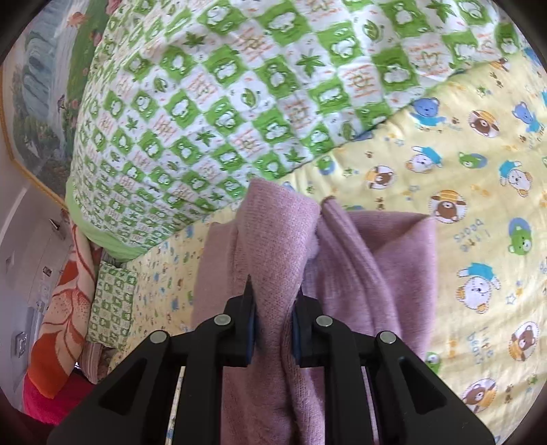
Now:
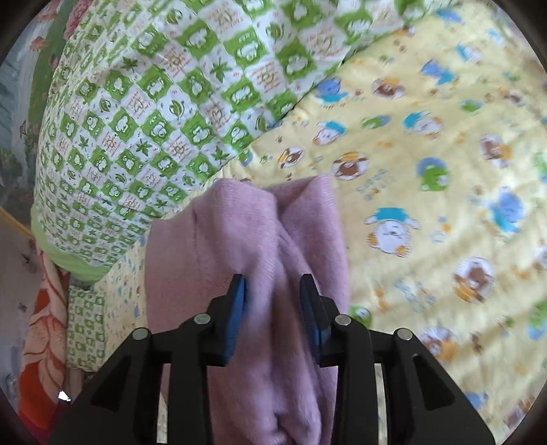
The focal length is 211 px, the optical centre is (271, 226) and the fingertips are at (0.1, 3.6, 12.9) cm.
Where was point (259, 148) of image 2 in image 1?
[343, 158]
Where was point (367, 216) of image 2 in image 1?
[460, 268]
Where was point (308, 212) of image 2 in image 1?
[411, 254]
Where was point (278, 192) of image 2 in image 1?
[376, 222]
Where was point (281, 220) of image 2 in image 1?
[374, 254]
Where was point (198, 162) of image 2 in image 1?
[267, 160]
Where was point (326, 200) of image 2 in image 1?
[431, 246]
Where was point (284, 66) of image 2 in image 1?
[381, 73]
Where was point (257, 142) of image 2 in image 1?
[342, 151]
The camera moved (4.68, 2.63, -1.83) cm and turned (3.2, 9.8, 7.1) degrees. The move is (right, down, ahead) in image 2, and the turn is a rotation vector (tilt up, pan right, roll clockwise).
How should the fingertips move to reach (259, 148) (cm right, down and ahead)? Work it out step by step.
Same point in image 1: (343, 158)
Lens distortion: too large to triangulate
Depth by eye: about 24.3 cm
Right of the camera: about -1.4 cm
Down from the camera: about -9.5 cm
From the fingertips = (right, down, depth) - fingertips = (-1.4, -9.5, 24.3) - (0.1, 3.6, 12.9) = (-1.5, -13.1, 11.4) cm
Between the fingers? no
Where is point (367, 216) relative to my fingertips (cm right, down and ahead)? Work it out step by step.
Same point in image 1: (460, 268)
Lens distortion: too large to triangulate
Depth by eye: about 13.5 cm
Right of the camera: about 6.6 cm
Down from the camera: about -0.7 cm
From the fingertips = (right, down, depth) - fingertips = (6.6, -0.7, 13.5) - (0.1, 3.6, 12.9) = (6.5, -4.3, 0.6) cm
Between the fingers? no
